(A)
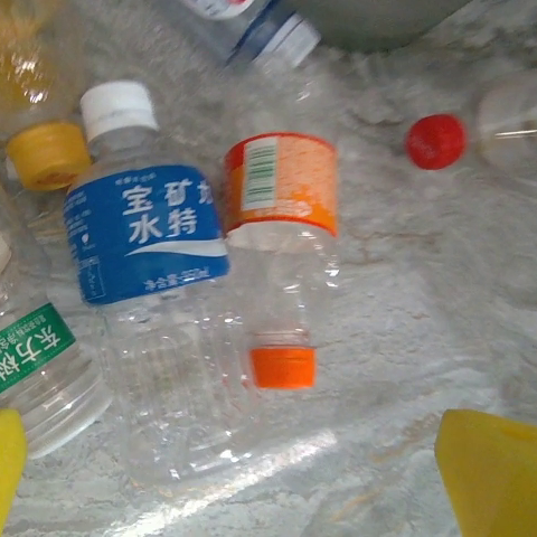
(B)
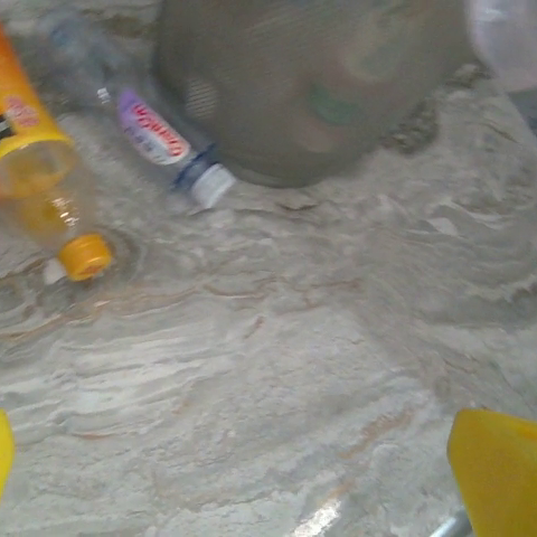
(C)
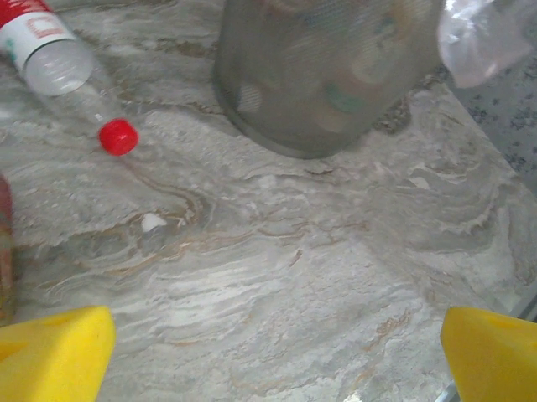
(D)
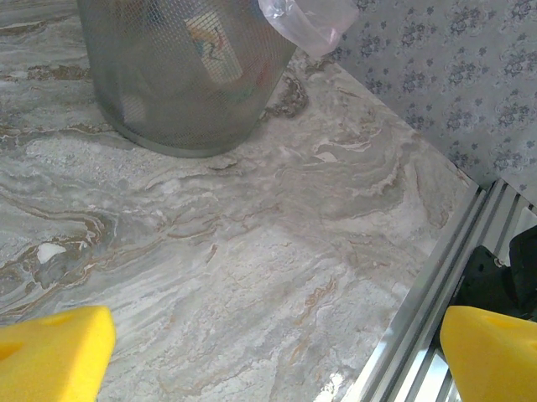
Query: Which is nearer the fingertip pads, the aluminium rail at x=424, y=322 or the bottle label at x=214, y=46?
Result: the bottle label
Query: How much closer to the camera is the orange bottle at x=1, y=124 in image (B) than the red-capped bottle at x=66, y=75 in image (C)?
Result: 5.0 cm
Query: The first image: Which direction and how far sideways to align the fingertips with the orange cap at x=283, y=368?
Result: right 2.4 cm
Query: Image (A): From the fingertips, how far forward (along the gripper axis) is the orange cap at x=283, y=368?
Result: 8.5 cm
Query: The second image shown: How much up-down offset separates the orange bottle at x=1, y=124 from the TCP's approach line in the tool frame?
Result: up 3.7 cm
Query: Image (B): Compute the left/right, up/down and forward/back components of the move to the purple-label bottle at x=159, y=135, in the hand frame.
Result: left 4.9 cm; up 2.3 cm; forward 25.0 cm
